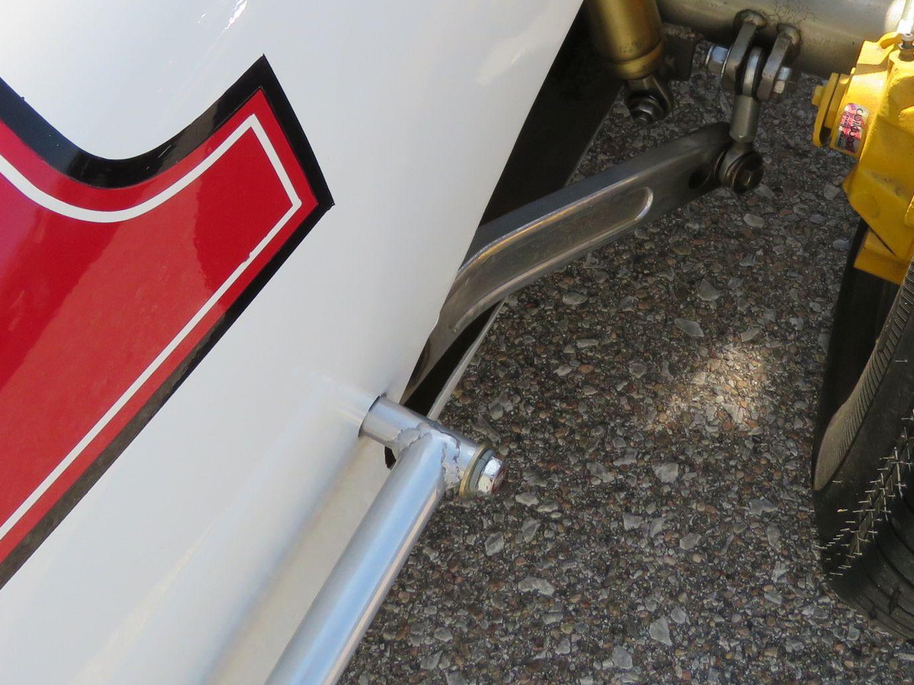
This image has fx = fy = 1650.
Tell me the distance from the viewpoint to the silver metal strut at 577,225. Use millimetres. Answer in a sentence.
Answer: Looking through the camera, the silver metal strut at 577,225 is about 1009 millimetres away.
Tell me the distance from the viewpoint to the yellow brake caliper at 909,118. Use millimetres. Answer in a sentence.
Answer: Looking through the camera, the yellow brake caliper at 909,118 is about 917 millimetres away.
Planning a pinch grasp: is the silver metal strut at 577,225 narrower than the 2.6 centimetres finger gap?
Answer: No
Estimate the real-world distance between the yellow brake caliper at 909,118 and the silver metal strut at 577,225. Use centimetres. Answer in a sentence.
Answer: A straight line from the yellow brake caliper at 909,118 to the silver metal strut at 577,225 would be 21.7 centimetres long.
